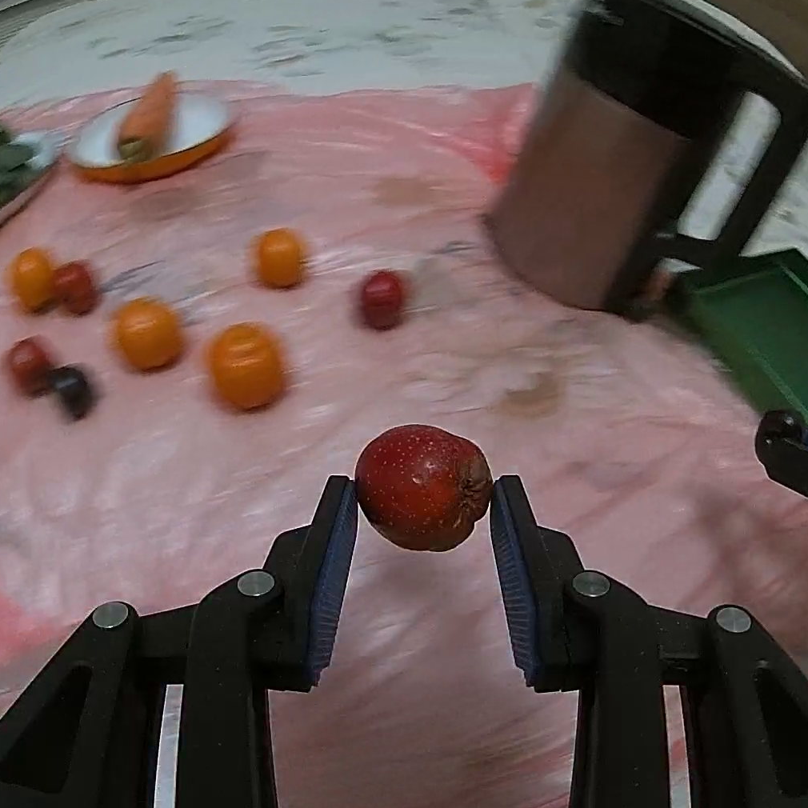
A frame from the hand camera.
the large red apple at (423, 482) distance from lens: 10.5 centimetres
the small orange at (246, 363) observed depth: 22.8 centimetres
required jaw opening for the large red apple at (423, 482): 3.2 centimetres
